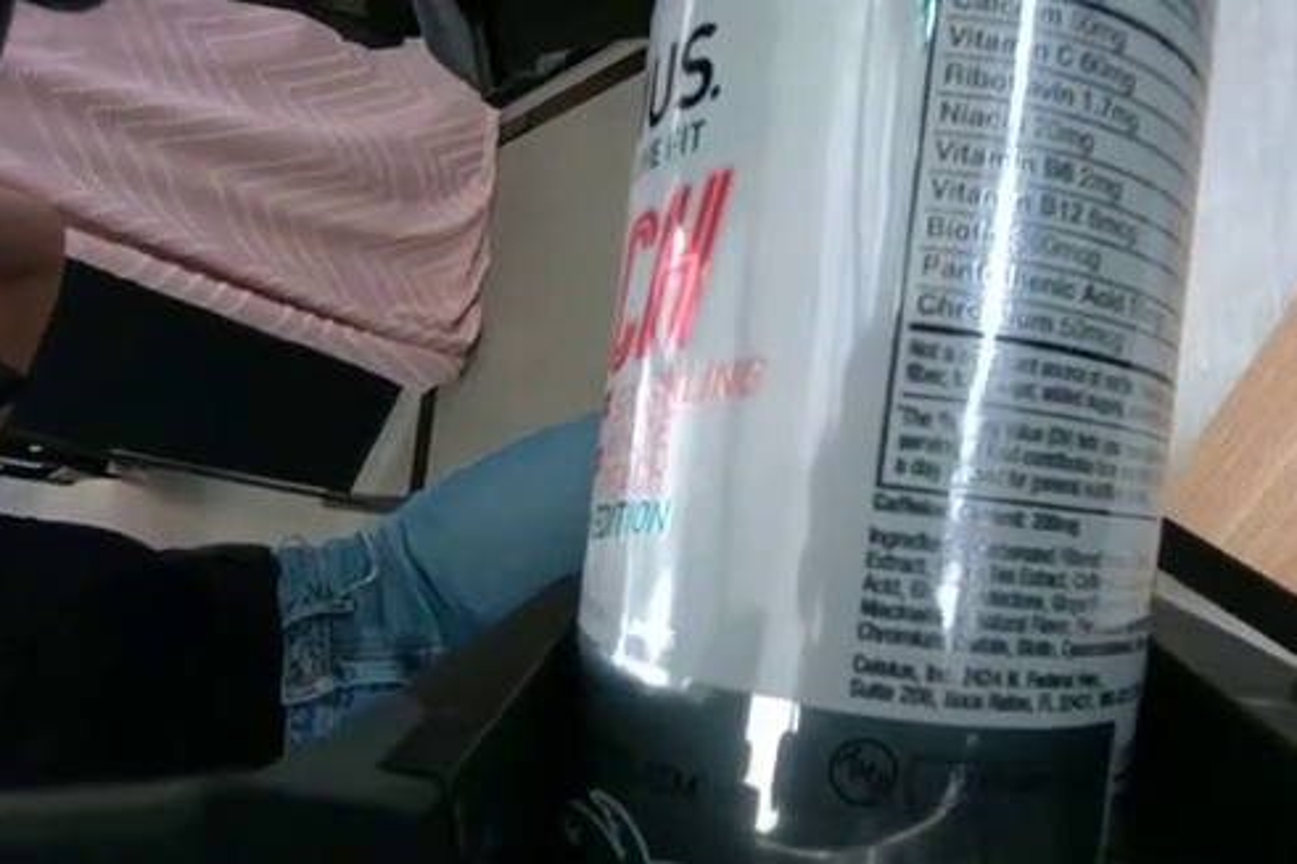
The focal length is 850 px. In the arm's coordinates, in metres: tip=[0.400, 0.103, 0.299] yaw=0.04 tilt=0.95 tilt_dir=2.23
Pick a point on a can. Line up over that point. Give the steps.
Can: pixel (894, 352)
Spot straight below the gripper: (832, 618)
Error right in the image ≈ 0.031 m
Error up in the image ≈ 0.013 m
Image right, in the arm's axes = (cos(yaw), sin(yaw)) = (cos(0.04), sin(0.04)) = (0.999, 0.040)
Image up, in the arm's axes = (-sin(yaw), cos(yaw)) = (-0.040, 0.999)
Move = error right × image right + error up × image up = 0.031 × (0.999, 0.040) + 0.013 × (-0.040, 0.999) = (0.030, 0.014) m
New position = tip + move = (0.400, 0.103) + (0.030, 0.014) = (0.430, 0.117) m
Length of the move = √(0.030² + 0.014²) = 0.033 m
Lined up to begin with (within 0.02 m)? 0.033 ≥ 0.02, so no
